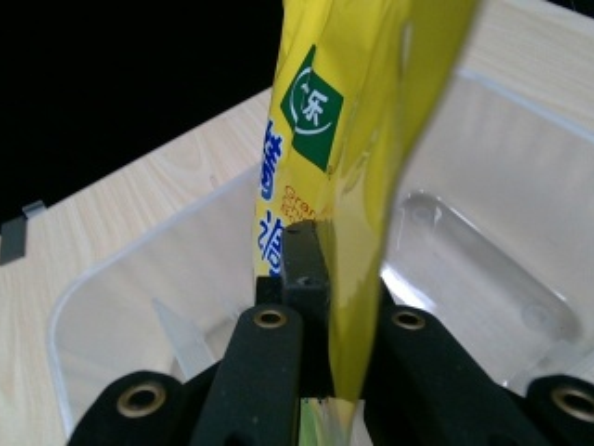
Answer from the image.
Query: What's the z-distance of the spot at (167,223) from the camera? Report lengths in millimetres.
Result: 186 millimetres
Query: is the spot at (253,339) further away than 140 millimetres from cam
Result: no
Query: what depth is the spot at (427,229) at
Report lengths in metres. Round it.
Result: 0.27 metres
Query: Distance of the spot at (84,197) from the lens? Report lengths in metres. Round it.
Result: 0.34 metres
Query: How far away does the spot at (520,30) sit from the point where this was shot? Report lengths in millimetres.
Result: 368 millimetres
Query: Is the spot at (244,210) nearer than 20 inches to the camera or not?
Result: yes
